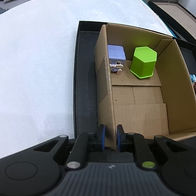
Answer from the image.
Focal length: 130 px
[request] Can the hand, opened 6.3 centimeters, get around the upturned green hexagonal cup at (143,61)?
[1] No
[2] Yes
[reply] [2]
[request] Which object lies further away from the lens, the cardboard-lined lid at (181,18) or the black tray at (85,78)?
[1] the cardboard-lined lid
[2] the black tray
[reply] [1]
